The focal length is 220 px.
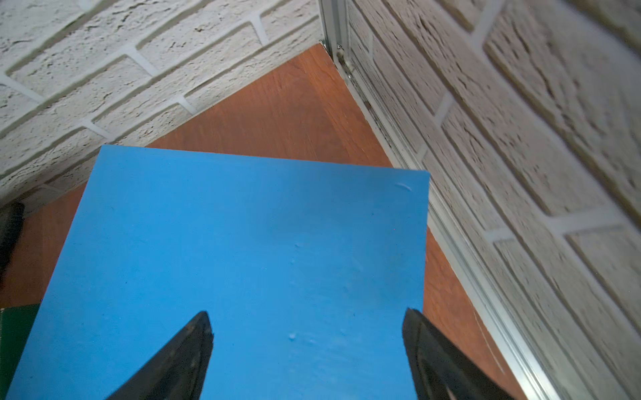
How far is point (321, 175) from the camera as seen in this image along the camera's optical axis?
0.595 feet

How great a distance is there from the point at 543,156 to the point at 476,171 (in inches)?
2.82

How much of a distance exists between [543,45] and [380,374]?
0.641ft

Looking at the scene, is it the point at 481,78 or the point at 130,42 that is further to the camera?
the point at 130,42

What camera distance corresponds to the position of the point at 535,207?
164 millimetres

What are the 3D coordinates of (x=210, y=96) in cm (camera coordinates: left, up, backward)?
(17.6, 16.5, -39.9)

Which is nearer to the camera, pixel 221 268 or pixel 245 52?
pixel 221 268

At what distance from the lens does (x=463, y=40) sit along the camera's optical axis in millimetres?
158

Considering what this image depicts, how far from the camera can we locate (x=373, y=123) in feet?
1.202

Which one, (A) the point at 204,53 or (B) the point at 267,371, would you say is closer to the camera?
(B) the point at 267,371

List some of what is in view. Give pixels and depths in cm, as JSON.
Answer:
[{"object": "blue lid", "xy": [242, 242], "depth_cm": 18.2}]

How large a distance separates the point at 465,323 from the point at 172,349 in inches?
10.70

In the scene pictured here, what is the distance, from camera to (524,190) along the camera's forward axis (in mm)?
166

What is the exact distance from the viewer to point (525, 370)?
0.246 meters

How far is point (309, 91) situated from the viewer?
1.142 feet

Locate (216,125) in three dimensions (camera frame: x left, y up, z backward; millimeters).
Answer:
(155, 109, -373)

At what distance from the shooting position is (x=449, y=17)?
0.161 meters

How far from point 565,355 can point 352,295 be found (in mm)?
218
